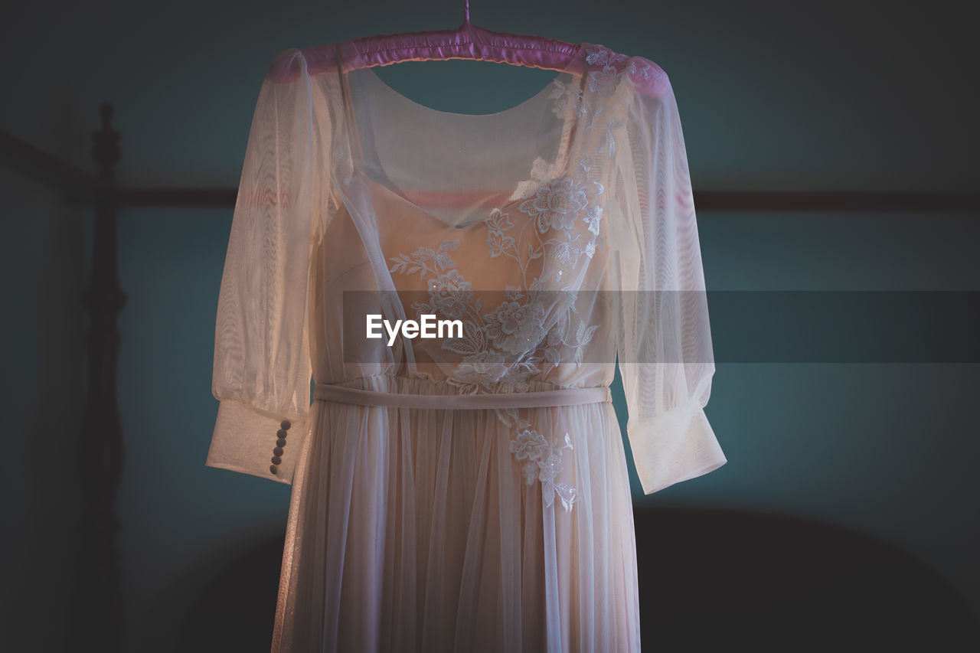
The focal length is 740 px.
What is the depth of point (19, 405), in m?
1.212
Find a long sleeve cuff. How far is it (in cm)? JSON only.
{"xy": [674, 447], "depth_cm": 89.3}
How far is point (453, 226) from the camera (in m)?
0.870
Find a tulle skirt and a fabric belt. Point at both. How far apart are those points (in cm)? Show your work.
Tulle skirt: at (457, 535), depth ≈ 84.9 cm
Fabric belt: at (461, 398), depth ≈ 84.3 cm
Difference across the image ≈ 15.7 cm
Depth difference = 84.9 − 84.3 = 0.6 cm
Total distance = √(difference across the image² + depth difference²) = √(15.7² + 0.6²) = 15.7 cm
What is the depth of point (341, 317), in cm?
83.6
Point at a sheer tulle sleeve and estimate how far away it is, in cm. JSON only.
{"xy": [662, 293], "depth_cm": 88.8}
